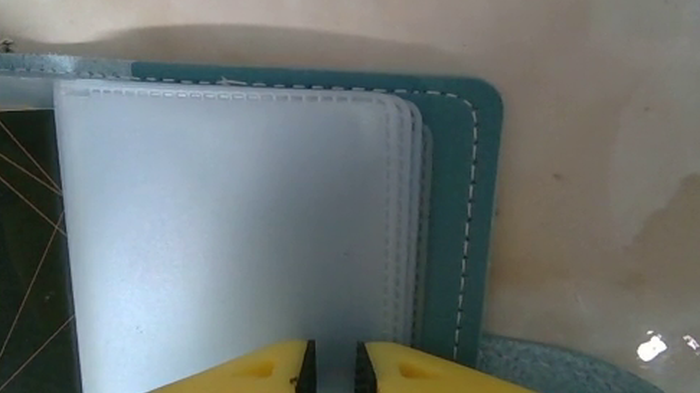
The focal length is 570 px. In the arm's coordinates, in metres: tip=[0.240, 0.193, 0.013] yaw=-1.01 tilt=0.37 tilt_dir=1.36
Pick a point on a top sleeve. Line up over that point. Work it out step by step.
Top sleeve: at (235, 235)
Spot straight below the gripper: (341, 365)
Gap right in the image ≈ -0.018 m
Gap up in the image ≈ 0.023 m
Image right, in the arm's axes = (cos(yaw), sin(yaw)) = (cos(-1.01), sin(-1.01)) = (0.532, -0.847)
Image up, in the arm's axes = (-sin(yaw), cos(yaw)) = (0.847, 0.532)
Move = gap right × image right + gap up × image up = -0.018 × (0.532, -0.847) + 0.023 × (0.847, 0.532) = (0.010, 0.027) m
Goal = tip + move = (0.240, 0.193) + (0.010, 0.027) = (0.250, 0.220) m
Distance to move = √(0.010² + 0.027²) = 0.029 m
Already lined up (within 0.02 m)? 0.029 ≥ 0.02, so no
